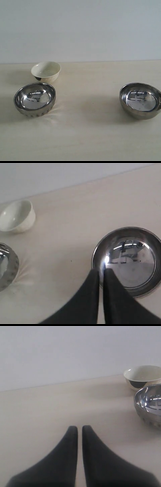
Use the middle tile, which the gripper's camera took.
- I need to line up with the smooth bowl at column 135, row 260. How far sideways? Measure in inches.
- Maybe 2.9 in to the right.
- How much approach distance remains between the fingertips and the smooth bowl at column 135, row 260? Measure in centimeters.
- The smooth bowl at column 135, row 260 is 19.8 cm ahead.
